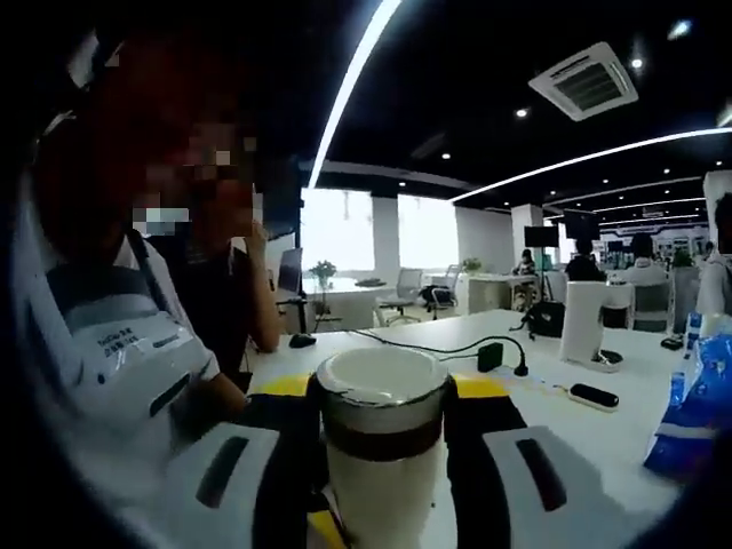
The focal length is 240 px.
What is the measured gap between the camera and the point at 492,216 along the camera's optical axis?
5.743m

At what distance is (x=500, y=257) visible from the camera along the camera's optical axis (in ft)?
18.524

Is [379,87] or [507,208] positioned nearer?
[379,87]

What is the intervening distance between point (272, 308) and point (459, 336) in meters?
0.654

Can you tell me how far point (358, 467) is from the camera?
7.9 cm

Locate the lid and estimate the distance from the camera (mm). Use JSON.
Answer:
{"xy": [381, 383], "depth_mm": 92}

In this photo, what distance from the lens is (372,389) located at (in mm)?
88

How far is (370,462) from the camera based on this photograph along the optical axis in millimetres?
78

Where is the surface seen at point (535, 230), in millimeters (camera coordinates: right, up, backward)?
(2694, 650, -3495)

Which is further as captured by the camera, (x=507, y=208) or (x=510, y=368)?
(x=507, y=208)

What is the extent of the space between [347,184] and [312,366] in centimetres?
500.8

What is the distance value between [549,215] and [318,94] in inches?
233.07

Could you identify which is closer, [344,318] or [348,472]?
[348,472]

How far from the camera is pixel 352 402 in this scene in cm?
8.0

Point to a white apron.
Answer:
(116, 343)

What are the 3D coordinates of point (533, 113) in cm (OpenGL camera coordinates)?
(206.9, 207.4, -224.1)

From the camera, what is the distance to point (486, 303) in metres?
3.826

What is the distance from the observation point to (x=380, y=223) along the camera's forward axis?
5307mm

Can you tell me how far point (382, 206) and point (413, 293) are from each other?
253.0 centimetres
